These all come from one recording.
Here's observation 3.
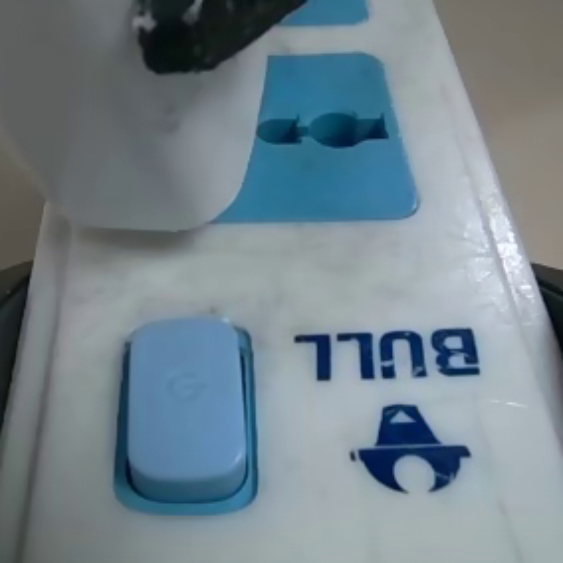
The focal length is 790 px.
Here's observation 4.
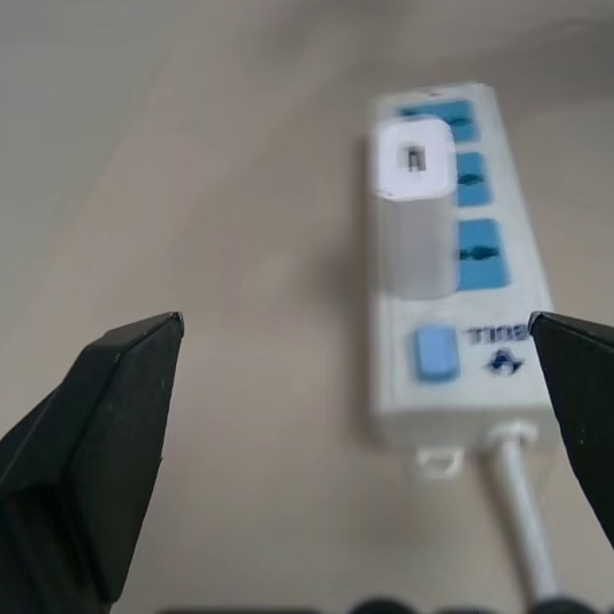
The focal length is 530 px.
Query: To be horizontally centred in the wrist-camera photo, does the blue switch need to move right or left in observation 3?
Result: right
